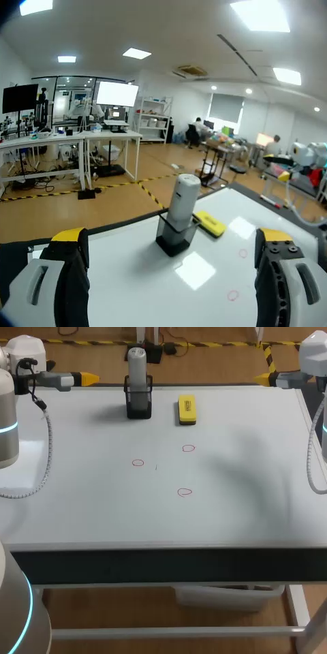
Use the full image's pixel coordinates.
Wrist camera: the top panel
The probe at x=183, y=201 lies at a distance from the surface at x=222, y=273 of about 0.22 meters.
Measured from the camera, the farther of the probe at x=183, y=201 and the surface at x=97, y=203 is the surface at x=97, y=203.
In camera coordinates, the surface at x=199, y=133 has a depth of 5.02 meters.
